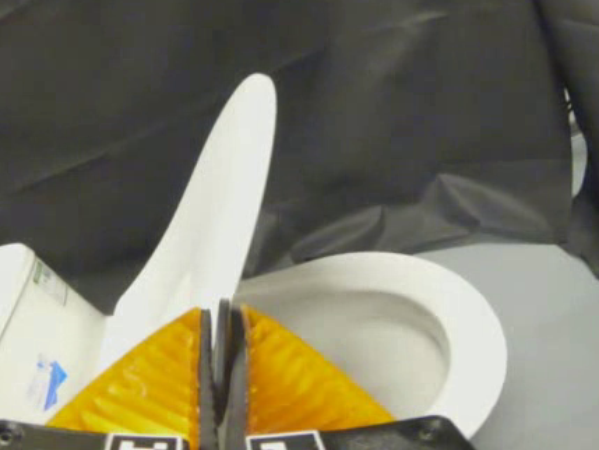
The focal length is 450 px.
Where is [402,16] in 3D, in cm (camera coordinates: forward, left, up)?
(79.4, -22.4, 46.1)

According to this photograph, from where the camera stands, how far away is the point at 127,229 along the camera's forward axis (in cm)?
107.2

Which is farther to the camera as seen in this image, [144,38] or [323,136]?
[323,136]

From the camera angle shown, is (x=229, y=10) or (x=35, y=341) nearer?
(x=35, y=341)

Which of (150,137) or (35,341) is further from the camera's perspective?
(150,137)

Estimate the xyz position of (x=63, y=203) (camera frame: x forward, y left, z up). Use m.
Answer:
(0.982, 0.563, 0.040)

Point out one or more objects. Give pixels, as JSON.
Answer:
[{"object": "toilet bowl", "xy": [400, 337]}, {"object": "white toilet", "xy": [212, 323]}]

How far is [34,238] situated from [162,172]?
0.427m

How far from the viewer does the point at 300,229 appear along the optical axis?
1.179 meters

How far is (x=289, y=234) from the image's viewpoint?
118.6 centimetres

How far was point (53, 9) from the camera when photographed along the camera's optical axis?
661mm

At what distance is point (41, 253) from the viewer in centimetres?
107.2

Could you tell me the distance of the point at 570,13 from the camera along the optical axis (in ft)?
1.899

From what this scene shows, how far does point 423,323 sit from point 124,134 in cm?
74.5

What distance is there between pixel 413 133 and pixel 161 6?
629 millimetres

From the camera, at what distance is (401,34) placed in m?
0.825

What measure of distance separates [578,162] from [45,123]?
1291 mm

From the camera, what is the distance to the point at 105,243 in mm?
1085
